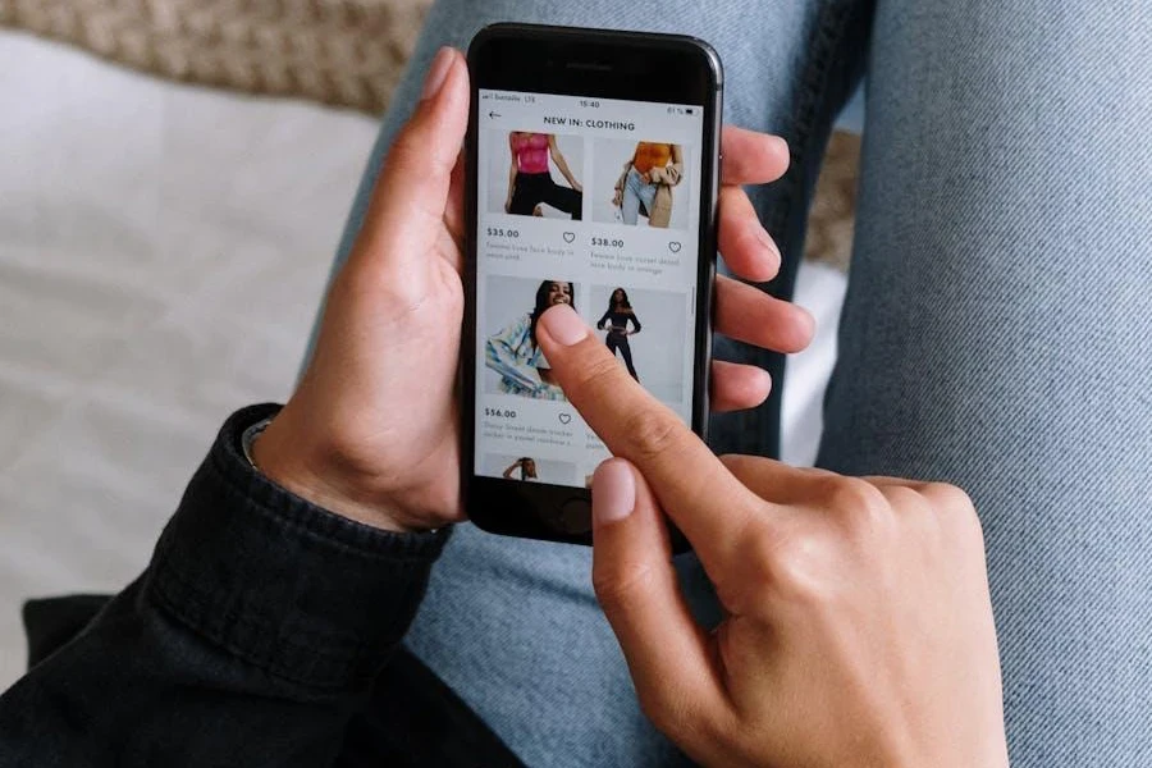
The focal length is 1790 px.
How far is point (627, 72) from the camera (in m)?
0.470
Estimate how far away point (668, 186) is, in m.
0.477
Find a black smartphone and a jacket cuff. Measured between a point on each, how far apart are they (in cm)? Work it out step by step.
Black smartphone: at (584, 247), depth ≈ 48.3 cm
Jacket cuff: at (284, 574), depth ≈ 46.1 cm
Gap in the image plane ≈ 11.6 cm
Depth gap = 48.3 − 46.1 = 2.2 cm
Total distance = √(gap in the image plane² + depth gap²) = √(11.6² + 2.2²) = 11.8 cm
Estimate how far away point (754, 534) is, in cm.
39.6
